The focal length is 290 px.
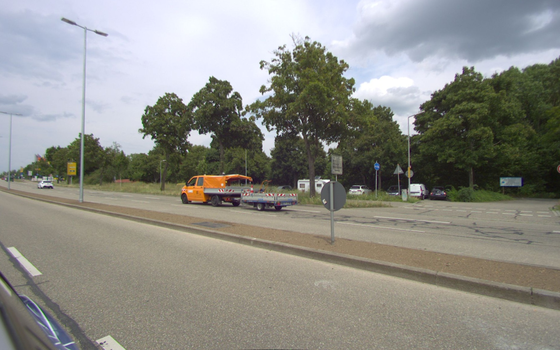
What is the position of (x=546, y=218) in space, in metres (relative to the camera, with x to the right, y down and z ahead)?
(12.54, 2.02, 13.49)

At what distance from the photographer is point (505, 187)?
112ft

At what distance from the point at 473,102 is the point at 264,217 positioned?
2907cm

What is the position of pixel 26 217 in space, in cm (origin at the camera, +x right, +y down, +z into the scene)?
(-1036, 177, 1213)

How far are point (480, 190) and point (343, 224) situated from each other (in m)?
33.3

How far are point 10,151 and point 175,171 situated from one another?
35.5 meters

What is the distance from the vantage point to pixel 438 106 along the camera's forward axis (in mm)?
35159

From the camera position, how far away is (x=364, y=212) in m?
16.9

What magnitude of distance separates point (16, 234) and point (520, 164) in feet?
145

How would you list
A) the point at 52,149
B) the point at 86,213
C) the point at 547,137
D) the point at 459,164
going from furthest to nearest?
1. the point at 52,149
2. the point at 459,164
3. the point at 547,137
4. the point at 86,213

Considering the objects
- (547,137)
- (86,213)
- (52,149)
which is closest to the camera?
(86,213)

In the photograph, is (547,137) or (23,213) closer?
(23,213)

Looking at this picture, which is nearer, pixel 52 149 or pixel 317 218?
pixel 317 218

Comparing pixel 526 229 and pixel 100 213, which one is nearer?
pixel 526 229

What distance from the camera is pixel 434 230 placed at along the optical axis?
29.9 ft

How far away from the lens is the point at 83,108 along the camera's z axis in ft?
56.0

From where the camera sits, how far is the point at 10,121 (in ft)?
129

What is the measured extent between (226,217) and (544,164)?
39.9 meters

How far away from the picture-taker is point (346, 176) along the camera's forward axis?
4848cm

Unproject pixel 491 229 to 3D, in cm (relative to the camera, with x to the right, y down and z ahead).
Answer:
(726, 181, 977)

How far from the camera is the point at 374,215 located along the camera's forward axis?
14947 mm

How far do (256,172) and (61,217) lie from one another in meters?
45.7

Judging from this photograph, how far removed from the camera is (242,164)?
58.1m
